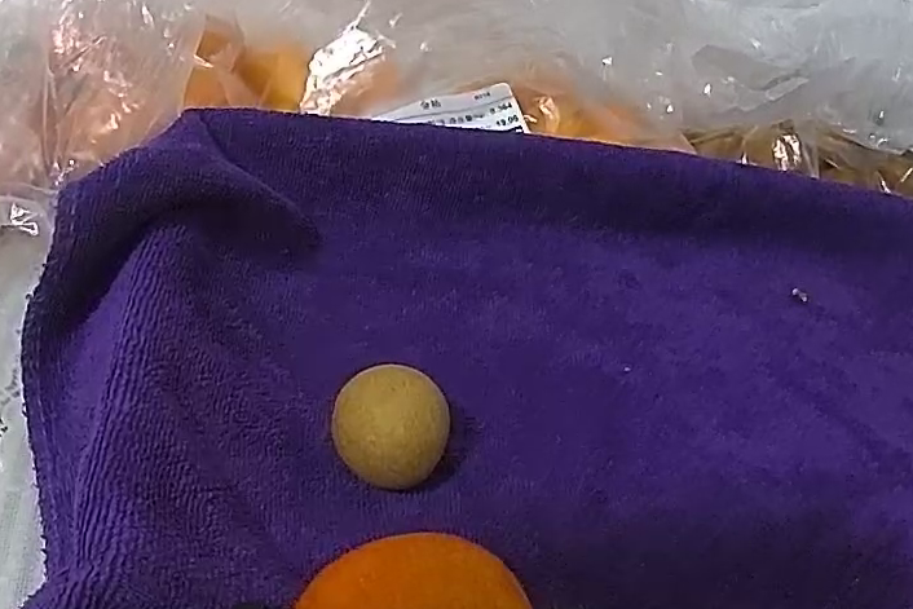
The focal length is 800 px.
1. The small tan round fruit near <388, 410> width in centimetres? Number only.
2.5
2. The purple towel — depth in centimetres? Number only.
22.3
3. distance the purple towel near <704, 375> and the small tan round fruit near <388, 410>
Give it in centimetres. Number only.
10.7
